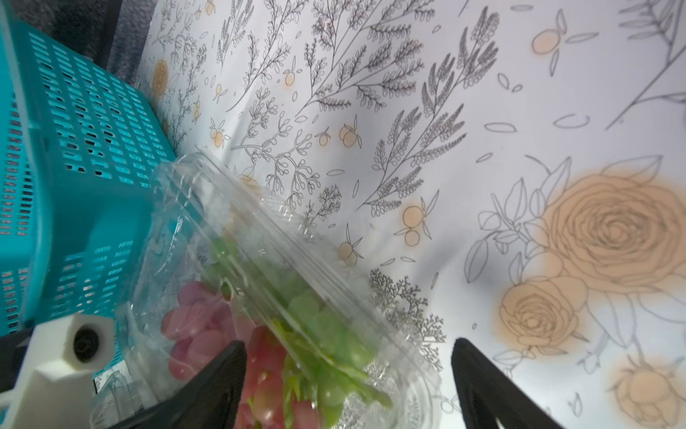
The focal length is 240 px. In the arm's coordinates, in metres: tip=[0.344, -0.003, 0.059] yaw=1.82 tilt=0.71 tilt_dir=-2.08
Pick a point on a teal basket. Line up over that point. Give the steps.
Teal basket: at (74, 148)
Going straight down, the gripper lands at: (393, 311)
Gap right in the picture ≈ -0.200 m
Gap up in the picture ≈ 0.093 m
Picture right, in the arm's axes = (cos(yaw), sin(yaw)) = (cos(1.82), sin(1.82)) = (-0.247, 0.969)
Picture up, in the arm's axes = (-sin(yaw), cos(yaw)) = (-0.969, -0.247)
Move = gap right * picture right + gap up * picture up = -0.200 * (-0.247, 0.969) + 0.093 * (-0.969, -0.247) = (-0.041, -0.217) m
New position = tip + move = (0.344, -0.003) + (-0.041, -0.217) = (0.303, -0.220) m
Length of the move = sqrt((-0.041)^2 + (-0.217)^2) = 0.221 m
Already lined up (within 0.02 m)? 0.221 >= 0.02, so no
